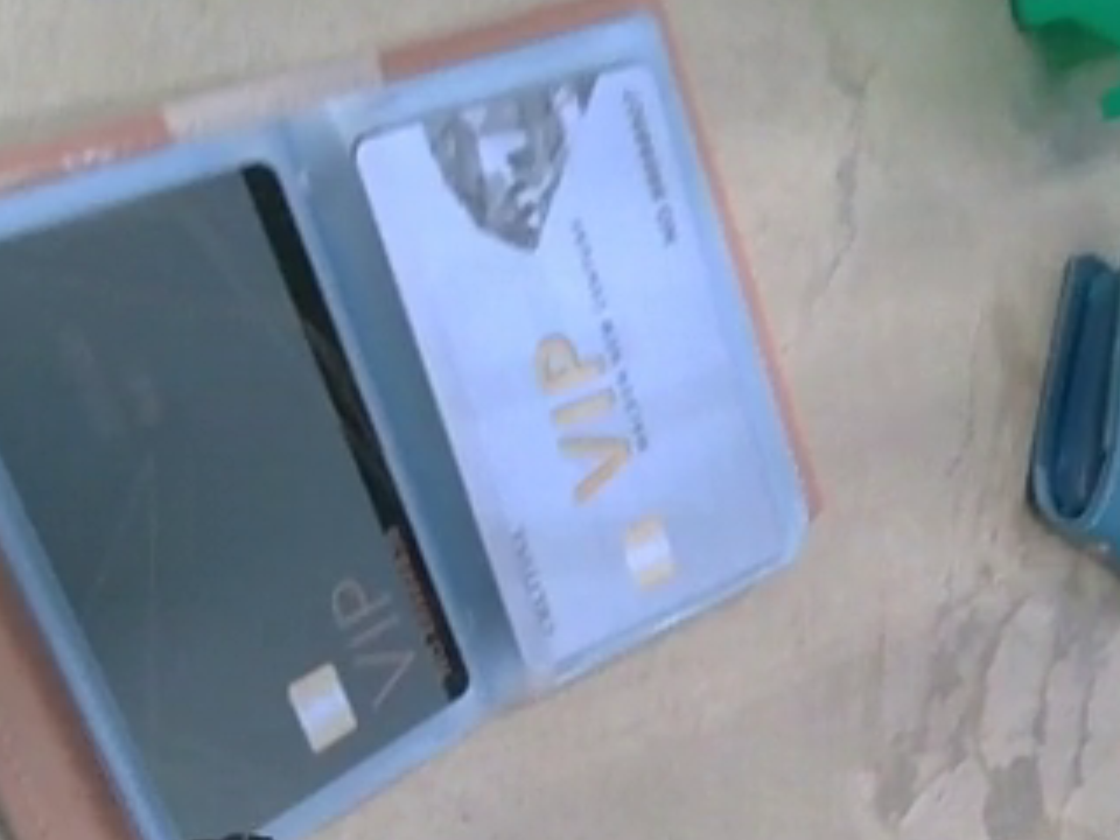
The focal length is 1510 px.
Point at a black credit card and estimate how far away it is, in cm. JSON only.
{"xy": [138, 330], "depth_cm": 19.9}
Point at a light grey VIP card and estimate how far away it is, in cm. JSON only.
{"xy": [540, 201], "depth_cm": 23.5}
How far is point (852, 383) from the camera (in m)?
0.319
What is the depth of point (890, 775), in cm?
33.1
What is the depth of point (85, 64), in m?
0.206
